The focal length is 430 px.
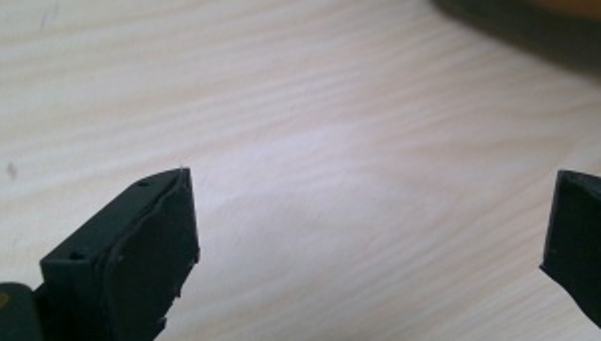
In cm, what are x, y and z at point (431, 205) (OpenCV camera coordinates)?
(4.9, 1.3, 15.9)

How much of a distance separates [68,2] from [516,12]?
0.219 metres

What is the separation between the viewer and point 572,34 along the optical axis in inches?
7.97

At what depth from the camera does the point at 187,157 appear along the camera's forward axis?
0.169 metres

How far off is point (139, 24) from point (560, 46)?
199 millimetres

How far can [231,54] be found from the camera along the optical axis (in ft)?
0.638

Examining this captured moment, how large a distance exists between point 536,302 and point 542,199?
0.134 ft

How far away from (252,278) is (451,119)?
0.338 ft

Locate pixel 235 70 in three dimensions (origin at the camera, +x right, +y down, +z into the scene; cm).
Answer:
(-2.8, -4.4, 19.0)

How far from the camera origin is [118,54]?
0.194m

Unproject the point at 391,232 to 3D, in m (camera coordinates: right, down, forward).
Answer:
(0.033, 0.023, 0.153)

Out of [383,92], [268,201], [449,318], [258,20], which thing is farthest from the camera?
[258,20]

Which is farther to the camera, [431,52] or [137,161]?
[431,52]

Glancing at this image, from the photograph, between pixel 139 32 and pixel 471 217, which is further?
pixel 139 32

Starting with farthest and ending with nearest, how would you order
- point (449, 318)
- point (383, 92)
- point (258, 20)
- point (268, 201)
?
point (258, 20), point (383, 92), point (268, 201), point (449, 318)

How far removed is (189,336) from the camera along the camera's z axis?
5.43 inches

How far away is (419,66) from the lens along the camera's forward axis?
0.192 meters

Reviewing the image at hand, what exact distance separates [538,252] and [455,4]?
13.0 cm

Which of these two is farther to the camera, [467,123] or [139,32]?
[139,32]

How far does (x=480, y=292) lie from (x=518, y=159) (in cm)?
5.9

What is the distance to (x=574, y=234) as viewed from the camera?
0.077 m

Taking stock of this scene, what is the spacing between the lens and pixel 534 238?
15.2 centimetres

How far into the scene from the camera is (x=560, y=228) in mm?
81
